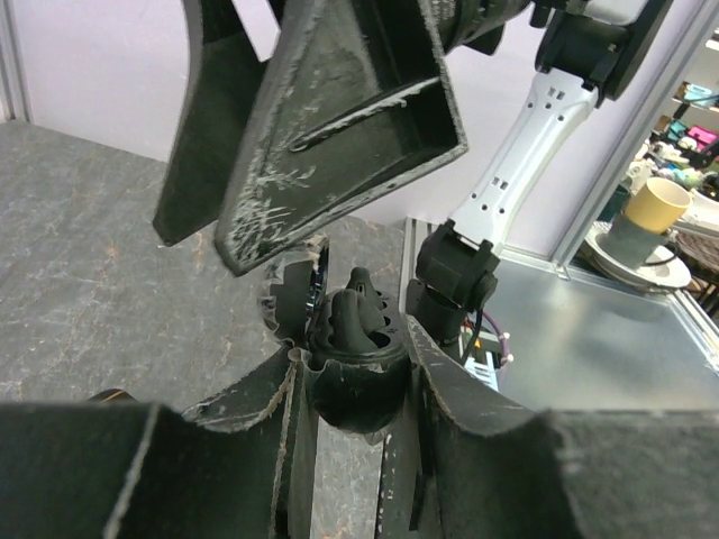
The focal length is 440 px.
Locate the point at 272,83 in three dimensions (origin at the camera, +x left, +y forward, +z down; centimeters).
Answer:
(2.4, 11.4, -4.9)

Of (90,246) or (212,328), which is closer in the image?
(212,328)

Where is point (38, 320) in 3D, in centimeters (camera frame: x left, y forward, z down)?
(32.7, 43.4, 4.9)

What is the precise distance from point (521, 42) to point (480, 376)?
1.608 feet

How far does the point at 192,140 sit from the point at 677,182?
1.410m

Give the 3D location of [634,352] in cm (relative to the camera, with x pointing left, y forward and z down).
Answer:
(-40.5, 65.8, 12.2)

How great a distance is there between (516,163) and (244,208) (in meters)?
0.397

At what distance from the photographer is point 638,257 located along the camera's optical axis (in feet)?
2.681

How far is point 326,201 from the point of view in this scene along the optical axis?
0.425 ft

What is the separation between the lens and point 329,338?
0.108m

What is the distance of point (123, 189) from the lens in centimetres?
66.1

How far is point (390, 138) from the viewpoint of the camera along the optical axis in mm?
139

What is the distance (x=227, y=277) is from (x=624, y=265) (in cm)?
71.5

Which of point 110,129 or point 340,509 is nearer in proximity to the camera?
point 340,509

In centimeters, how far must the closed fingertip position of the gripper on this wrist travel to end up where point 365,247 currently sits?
55.9

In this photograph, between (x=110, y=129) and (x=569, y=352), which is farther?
(x=110, y=129)

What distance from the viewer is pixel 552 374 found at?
0.567 m

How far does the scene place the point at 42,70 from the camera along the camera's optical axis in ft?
2.442

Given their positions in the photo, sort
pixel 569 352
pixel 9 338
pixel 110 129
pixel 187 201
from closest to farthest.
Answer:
pixel 187 201
pixel 9 338
pixel 569 352
pixel 110 129

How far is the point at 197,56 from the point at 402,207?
650 mm

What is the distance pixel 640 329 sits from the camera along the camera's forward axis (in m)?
0.715

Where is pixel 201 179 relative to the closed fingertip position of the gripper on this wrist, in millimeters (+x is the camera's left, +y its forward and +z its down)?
(67, 34, -57)

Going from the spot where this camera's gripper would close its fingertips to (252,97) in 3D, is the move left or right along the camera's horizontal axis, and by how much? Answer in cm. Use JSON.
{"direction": "left", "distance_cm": 4.9}

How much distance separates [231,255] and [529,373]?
0.522 meters

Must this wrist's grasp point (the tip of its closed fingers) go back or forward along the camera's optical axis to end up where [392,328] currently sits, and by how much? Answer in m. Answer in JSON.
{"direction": "back", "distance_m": 0.031}

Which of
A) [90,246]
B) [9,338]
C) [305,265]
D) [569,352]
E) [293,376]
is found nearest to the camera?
[293,376]

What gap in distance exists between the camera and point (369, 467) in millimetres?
399
